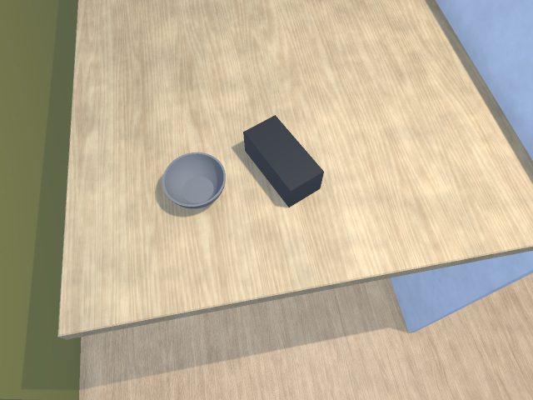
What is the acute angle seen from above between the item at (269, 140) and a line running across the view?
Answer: 56°
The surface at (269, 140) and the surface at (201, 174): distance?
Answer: 119 mm
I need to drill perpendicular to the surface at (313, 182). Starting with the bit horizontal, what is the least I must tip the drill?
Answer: 1°
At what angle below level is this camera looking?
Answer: 62°
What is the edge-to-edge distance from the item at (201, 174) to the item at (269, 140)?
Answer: 53 mm
